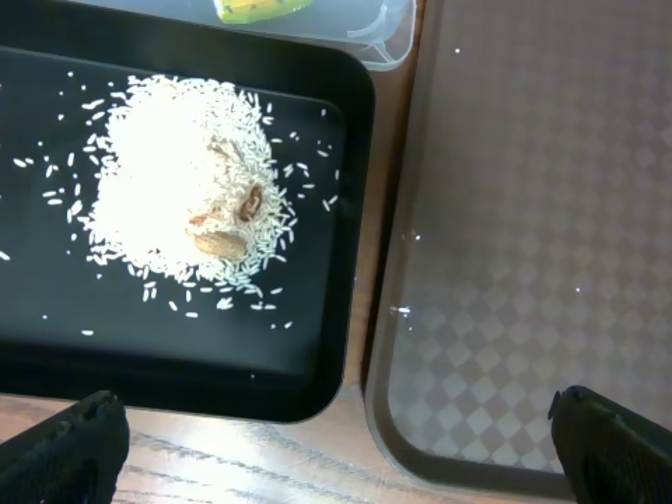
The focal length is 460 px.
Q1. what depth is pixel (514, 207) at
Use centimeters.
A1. Around 27 cm

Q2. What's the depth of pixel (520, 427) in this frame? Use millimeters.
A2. Around 256 mm

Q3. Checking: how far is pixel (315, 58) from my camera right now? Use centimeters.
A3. Around 24 cm

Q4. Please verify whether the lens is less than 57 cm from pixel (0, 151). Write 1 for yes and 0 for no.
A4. 1

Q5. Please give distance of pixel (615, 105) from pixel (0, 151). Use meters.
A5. Around 0.37 m

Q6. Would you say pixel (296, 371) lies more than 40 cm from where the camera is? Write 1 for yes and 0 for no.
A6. 0

